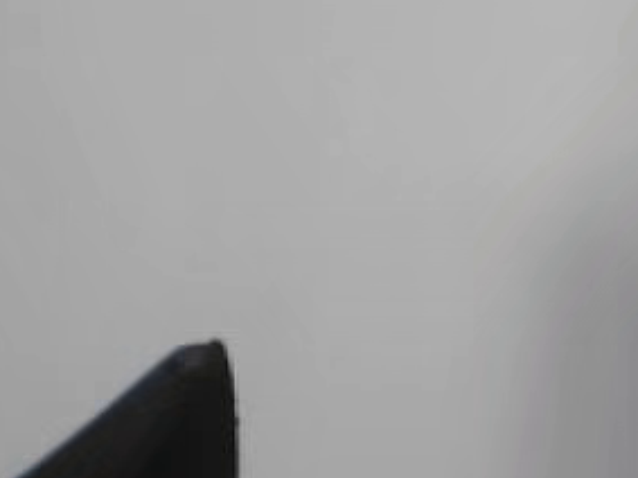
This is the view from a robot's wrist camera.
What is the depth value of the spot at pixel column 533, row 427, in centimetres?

Its depth is about 37 centimetres.

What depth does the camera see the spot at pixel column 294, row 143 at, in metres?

Looks like 0.39 metres.

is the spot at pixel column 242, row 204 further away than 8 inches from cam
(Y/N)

Y

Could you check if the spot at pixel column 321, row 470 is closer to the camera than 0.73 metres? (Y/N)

Y

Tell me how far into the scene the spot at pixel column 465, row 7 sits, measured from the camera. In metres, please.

Roughly 0.36 metres from the viewpoint.

